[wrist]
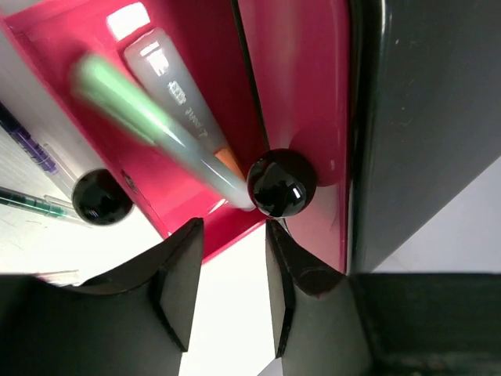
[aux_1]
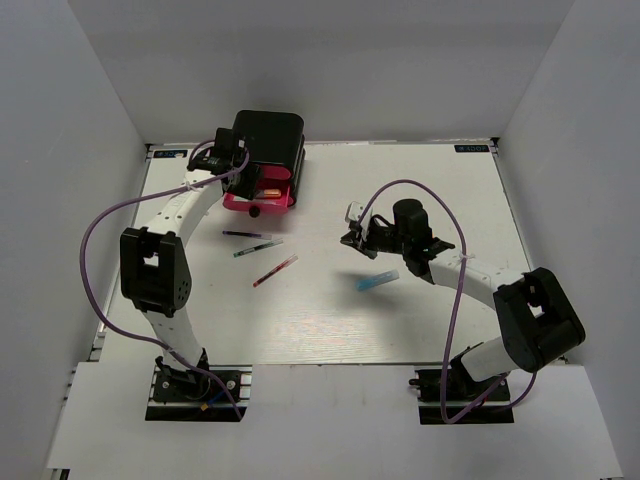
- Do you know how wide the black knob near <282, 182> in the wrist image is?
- The width across the black knob near <282, 182> in the wrist image works out to 30mm.
